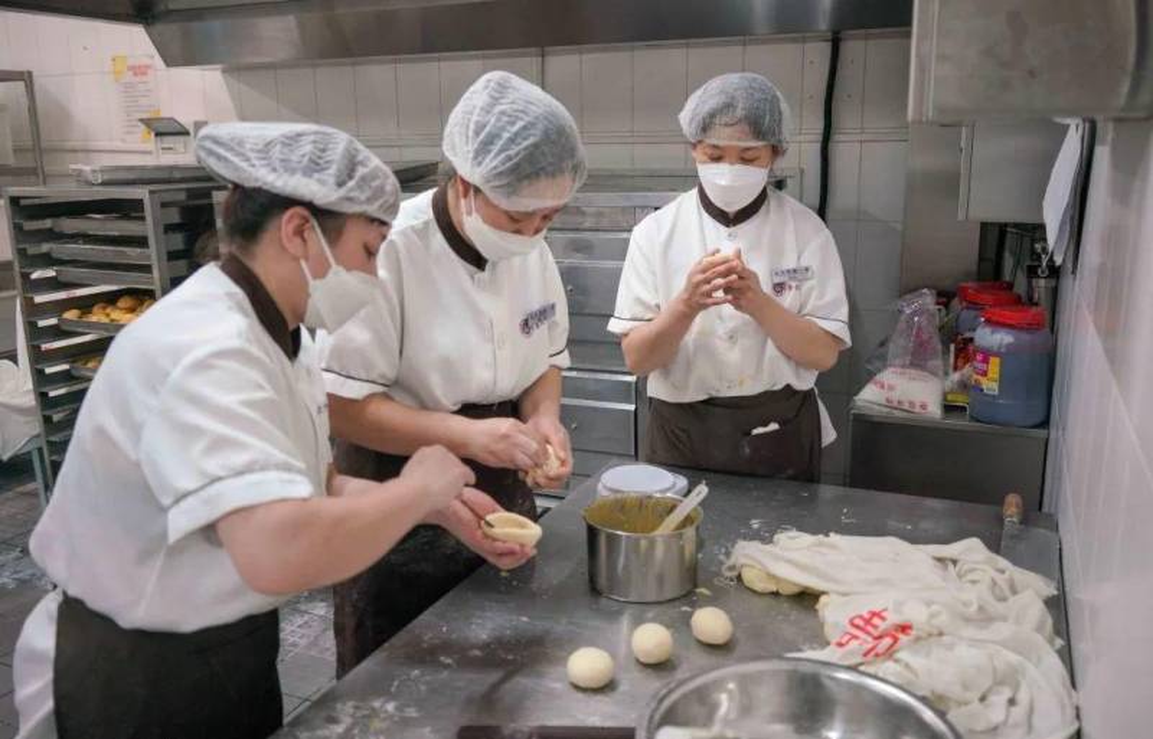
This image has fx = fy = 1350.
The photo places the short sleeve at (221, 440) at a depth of 162 centimeters.
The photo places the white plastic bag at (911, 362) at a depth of 321 centimeters.
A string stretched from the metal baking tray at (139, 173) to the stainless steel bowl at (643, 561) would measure 246 centimeters.
